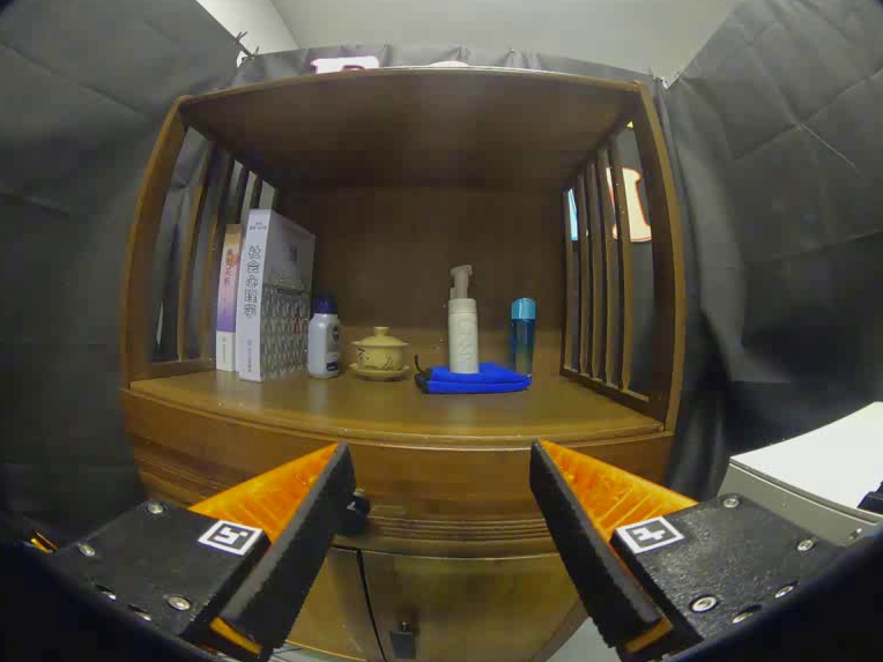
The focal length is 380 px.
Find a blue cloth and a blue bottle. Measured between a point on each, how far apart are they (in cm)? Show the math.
Blue cloth: pixel (494, 381), depth ≈ 46.0 cm
Blue bottle: pixel (525, 309), depth ≈ 52.9 cm
Offset across the image ≈ 11.4 cm
Depth offset = 52.9 − 46.0 = 6.9 cm
Total distance = √(offset across the image² + depth offset²) = √(11.4² + 6.9²) = 13.3 cm
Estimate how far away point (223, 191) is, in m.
0.469
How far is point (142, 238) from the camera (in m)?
0.314
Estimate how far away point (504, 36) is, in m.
1.779
